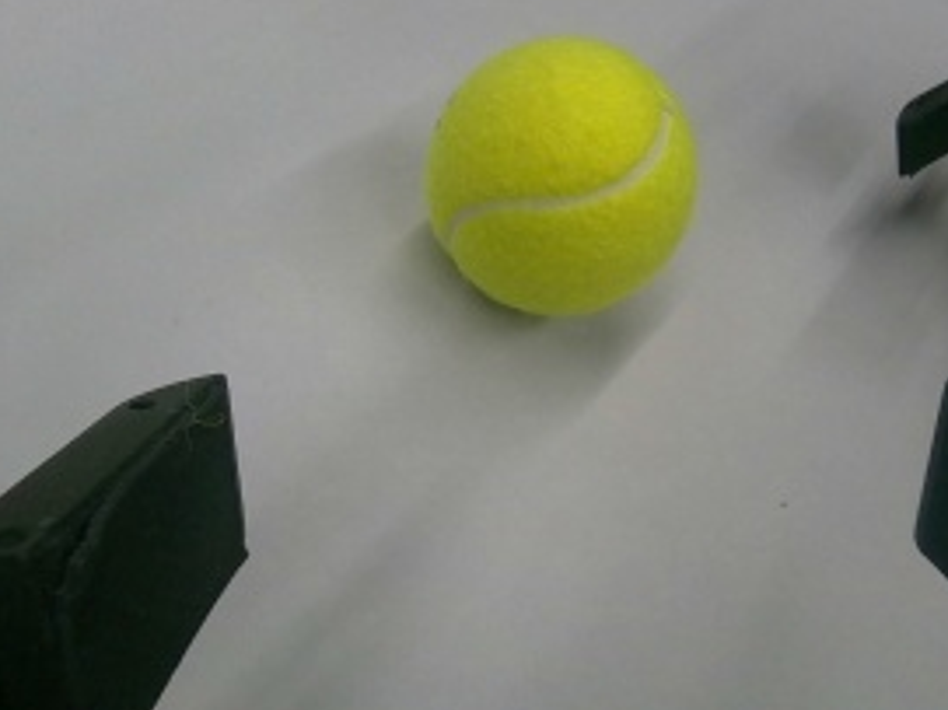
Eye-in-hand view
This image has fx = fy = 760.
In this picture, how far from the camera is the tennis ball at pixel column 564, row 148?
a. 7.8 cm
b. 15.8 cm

b.

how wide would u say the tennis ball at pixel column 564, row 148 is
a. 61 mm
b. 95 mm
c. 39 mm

a.

